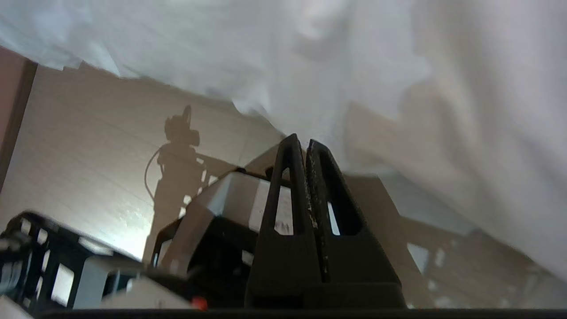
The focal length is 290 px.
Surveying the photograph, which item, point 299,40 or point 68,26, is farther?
point 68,26

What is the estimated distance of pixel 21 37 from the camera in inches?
18.19

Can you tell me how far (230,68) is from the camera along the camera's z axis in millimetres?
251

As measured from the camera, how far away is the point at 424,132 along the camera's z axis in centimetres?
16.4

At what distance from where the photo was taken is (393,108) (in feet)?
0.561

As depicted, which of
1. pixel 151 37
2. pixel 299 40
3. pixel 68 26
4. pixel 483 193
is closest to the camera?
pixel 483 193

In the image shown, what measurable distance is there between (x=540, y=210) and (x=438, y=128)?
0.064m

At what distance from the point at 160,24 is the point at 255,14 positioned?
0.099 metres

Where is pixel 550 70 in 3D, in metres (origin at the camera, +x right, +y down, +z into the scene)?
(0.111, -0.038, 0.120)

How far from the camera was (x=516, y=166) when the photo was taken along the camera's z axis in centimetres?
14.1

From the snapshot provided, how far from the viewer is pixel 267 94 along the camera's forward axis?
257 mm

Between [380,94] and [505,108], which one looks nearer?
[505,108]

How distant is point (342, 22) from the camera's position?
0.575 feet

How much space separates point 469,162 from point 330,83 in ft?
0.321

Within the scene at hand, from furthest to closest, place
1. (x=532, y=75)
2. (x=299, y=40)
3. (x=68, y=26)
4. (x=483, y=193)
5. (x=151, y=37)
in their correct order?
(x=68, y=26) → (x=151, y=37) → (x=299, y=40) → (x=483, y=193) → (x=532, y=75)

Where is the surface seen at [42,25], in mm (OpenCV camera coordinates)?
(-299, -168, 353)

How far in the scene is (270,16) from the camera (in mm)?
199

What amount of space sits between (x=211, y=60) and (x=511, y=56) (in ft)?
0.698

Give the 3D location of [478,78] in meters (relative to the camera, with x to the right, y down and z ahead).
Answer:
(0.092, -0.039, 0.135)

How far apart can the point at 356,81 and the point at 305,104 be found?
5.7 centimetres

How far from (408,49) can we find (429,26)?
14 mm

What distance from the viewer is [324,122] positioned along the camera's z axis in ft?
0.735

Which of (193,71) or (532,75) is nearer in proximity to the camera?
(532,75)
